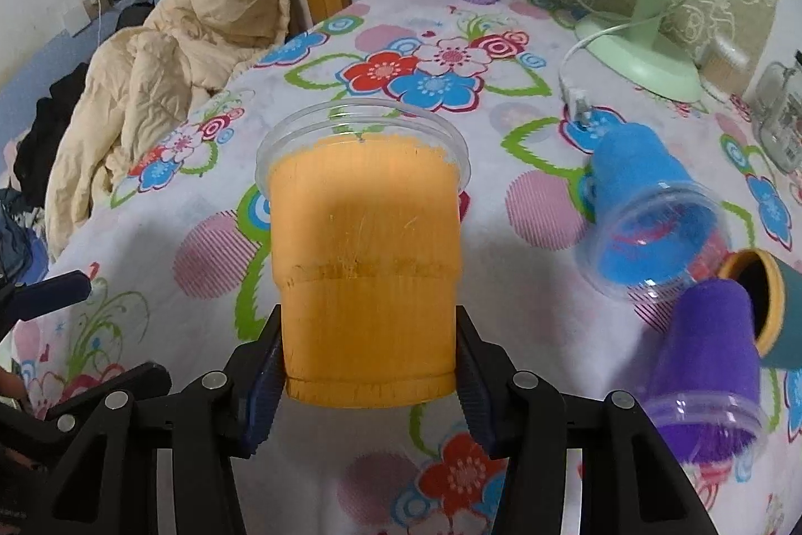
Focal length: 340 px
Query: Which one is deeper in the image, the orange cup at column 365, row 268 or the blue cup at column 645, row 212?
Result: blue cup
Query: In this image, is the orange cup at column 365, row 268 narrower than 3 cm? Yes or no?
Result: no
